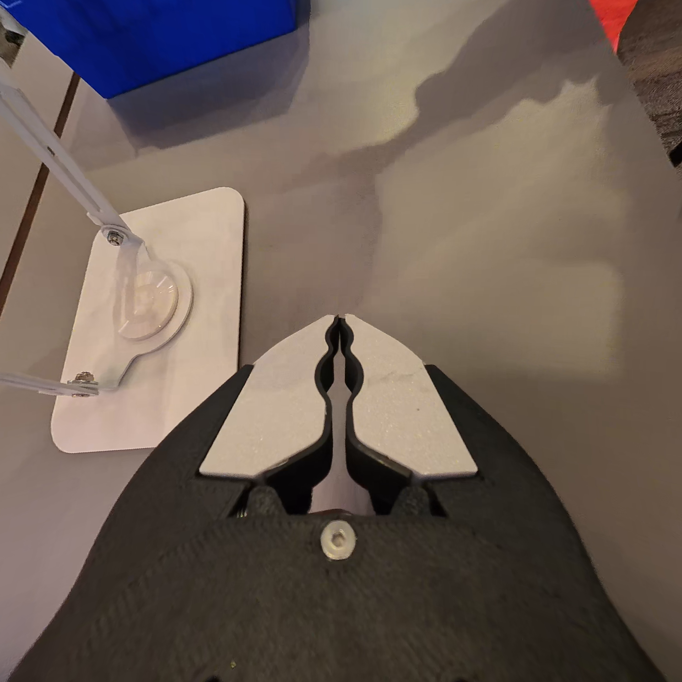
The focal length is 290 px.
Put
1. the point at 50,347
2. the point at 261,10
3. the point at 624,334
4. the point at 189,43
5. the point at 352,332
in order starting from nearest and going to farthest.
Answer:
the point at 352,332 → the point at 624,334 → the point at 50,347 → the point at 261,10 → the point at 189,43

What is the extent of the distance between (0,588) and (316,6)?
60.4 centimetres

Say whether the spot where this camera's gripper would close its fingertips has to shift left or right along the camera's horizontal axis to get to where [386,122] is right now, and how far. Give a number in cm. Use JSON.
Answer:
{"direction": "right", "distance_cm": 4.0}

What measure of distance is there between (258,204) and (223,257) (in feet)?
0.191

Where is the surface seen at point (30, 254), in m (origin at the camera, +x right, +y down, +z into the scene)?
(-0.340, -0.094, 0.312)

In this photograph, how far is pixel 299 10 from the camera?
0.324m

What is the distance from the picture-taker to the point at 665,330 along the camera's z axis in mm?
158

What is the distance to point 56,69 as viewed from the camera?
42.7 cm

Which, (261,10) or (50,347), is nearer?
(50,347)

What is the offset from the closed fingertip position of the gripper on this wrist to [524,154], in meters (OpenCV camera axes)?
(0.134, -0.126, 0.066)

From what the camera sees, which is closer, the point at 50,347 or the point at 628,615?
the point at 628,615

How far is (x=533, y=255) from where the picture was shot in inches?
7.34

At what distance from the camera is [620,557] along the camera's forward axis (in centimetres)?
13.6

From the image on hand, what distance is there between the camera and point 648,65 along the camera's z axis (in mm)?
1084

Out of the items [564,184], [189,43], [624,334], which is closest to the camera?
[624,334]

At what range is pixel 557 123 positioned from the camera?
8.22 inches

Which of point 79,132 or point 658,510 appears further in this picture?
point 79,132

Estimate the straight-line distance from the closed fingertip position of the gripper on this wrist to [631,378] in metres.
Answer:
0.161

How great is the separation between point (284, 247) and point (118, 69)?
13.43 inches

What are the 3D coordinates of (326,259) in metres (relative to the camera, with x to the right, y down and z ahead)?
(-0.011, -0.063, 0.223)

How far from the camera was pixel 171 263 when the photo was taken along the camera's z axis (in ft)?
0.820

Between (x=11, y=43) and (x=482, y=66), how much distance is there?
15.251 ft

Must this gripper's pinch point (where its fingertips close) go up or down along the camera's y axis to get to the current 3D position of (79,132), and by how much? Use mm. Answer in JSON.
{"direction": "up", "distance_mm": 254}

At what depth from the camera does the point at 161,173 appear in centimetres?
30.0

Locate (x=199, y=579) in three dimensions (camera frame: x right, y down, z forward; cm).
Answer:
(-2.2, 3.7, 4.4)

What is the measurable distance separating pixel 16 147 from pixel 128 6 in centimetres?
26.0

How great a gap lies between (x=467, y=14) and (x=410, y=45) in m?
0.055
